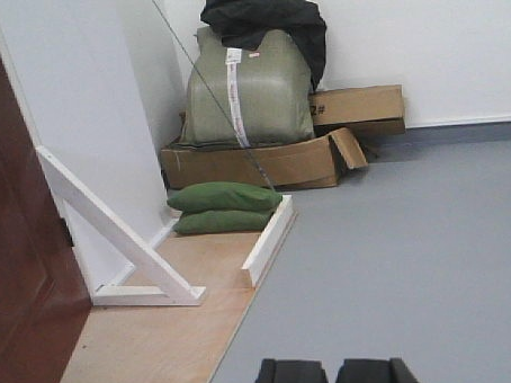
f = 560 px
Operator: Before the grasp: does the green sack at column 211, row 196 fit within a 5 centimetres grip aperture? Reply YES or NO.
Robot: NO
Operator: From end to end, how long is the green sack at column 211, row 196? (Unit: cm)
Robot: close to 47 centimetres
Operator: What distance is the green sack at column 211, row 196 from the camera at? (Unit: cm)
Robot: It's roughly 233 centimetres from the lens.
